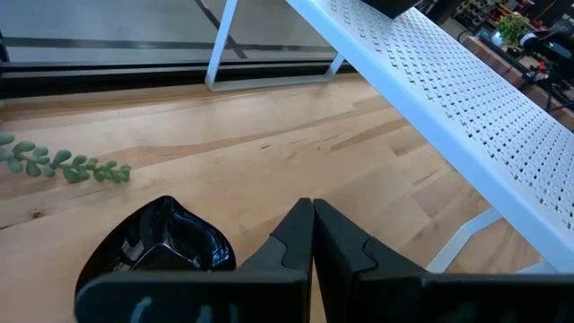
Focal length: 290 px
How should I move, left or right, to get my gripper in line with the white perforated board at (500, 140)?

right

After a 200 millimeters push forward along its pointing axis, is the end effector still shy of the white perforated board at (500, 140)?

no

